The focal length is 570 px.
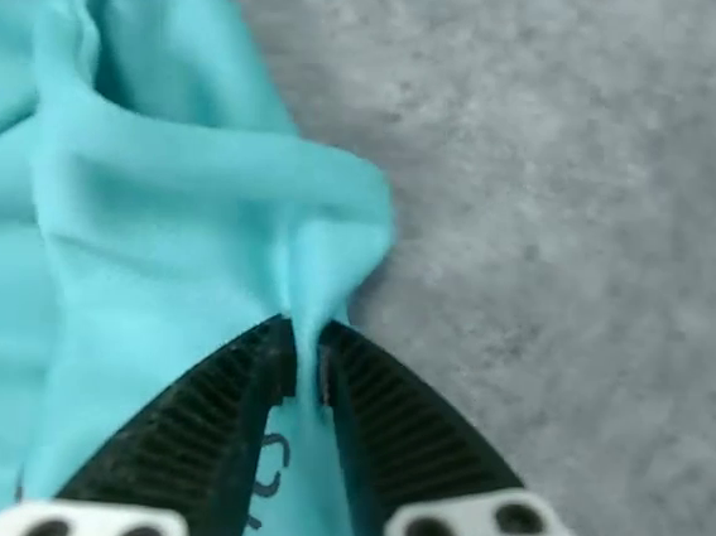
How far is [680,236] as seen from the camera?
0.149 metres

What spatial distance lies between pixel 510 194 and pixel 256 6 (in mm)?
75

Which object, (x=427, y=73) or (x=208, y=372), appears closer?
(x=208, y=372)

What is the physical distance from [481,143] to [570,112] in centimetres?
2.2

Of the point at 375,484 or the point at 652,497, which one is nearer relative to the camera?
the point at 375,484

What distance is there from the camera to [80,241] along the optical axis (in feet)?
0.412

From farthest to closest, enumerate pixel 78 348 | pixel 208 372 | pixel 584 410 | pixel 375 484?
1. pixel 584 410
2. pixel 78 348
3. pixel 208 372
4. pixel 375 484

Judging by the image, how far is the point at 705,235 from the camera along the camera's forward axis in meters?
0.148

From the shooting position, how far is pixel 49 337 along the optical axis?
0.434 feet

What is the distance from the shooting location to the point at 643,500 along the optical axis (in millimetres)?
164

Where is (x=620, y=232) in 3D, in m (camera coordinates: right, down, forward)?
(0.066, -0.009, 0.148)

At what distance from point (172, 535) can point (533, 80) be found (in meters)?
0.122

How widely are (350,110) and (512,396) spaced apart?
86mm

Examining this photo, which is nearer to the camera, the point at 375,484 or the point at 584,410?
the point at 375,484

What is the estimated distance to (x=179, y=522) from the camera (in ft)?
0.247

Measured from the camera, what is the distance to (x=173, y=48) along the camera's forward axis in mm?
126

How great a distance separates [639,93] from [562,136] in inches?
0.81

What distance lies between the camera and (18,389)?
13.3 cm

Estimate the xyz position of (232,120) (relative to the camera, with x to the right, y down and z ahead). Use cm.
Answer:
(-2.8, -3.3, 12.8)

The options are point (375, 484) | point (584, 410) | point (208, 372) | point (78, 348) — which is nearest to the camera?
point (375, 484)

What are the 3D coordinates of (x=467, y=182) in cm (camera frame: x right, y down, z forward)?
(2.7, -2.1, 14.2)

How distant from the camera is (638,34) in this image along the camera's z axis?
13.8 centimetres

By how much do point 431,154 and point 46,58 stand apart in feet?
0.289
